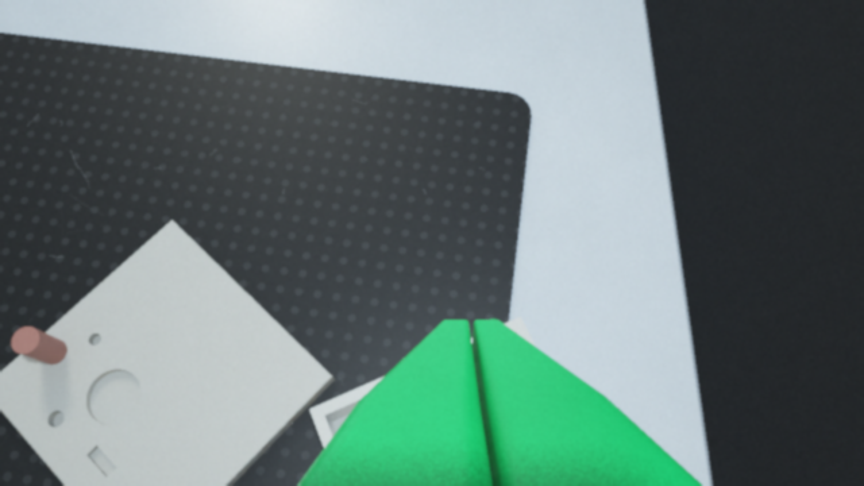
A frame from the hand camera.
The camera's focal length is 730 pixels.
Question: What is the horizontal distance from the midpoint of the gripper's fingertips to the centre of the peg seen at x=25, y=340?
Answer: 202 mm

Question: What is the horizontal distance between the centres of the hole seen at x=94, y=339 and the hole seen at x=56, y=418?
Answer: 41 mm

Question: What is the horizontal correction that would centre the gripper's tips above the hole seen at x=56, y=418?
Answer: 191 mm

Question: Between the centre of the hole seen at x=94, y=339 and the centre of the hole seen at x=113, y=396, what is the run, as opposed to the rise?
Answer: 31 mm

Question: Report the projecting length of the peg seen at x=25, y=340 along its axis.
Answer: 27 mm

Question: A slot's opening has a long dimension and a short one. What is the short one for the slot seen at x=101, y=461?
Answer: 6 mm

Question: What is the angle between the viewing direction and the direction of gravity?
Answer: 20°

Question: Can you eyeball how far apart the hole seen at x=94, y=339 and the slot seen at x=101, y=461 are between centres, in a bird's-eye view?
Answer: 60 mm

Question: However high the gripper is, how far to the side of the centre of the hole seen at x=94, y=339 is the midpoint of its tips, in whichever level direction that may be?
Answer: 185 mm

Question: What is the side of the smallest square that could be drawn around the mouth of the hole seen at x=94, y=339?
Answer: 6 mm

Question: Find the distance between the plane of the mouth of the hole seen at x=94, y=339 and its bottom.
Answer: 5 mm

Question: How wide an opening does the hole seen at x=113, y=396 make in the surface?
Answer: 27 mm

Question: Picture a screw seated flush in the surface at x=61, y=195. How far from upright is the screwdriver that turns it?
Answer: 0°

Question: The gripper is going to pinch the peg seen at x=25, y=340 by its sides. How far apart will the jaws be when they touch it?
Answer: 13 mm

